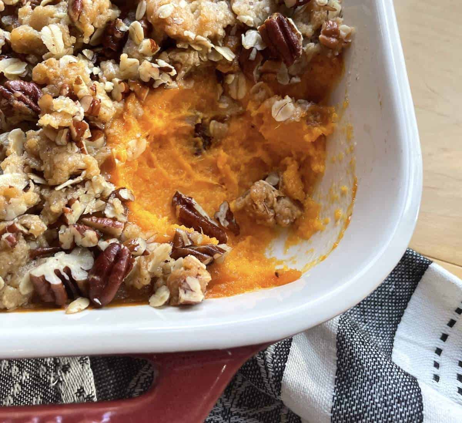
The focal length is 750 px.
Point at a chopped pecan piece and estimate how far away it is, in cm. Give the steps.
Position in the image: (62, 275)
Edge pixels: (37, 292), (92, 256)
Size in pixels = sqrt((92 - 37)**2 + (292 - 256)**2) = 66 px
Real size ~ 2.6 cm
Distance from the camera = focal length * real size / size in pixels = 750 * 2.6 / 66 = 29.5 cm
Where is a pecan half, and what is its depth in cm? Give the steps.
Position in the image: (108, 273)
Edge pixels: (95, 305), (121, 245)
Size in pixels = sqrt((121 - 95)**2 + (305 - 245)**2) = 65 px
Real size ~ 2.5 cm
Distance from the camera = focal length * real size / size in pixels = 750 * 2.5 / 65 = 28.8 cm
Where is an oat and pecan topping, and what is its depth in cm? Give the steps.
Position in the image: (268, 205)
Edge pixels: (242, 194), (299, 216)
Size in pixels = sqrt((299 - 242)**2 + (216 - 194)**2) = 61 px
Real size ~ 2.7 cm
Distance from the camera = focal length * real size / size in pixels = 750 * 2.7 / 61 = 33.2 cm
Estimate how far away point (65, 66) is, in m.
0.314
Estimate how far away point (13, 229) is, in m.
0.293
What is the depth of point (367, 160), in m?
0.314
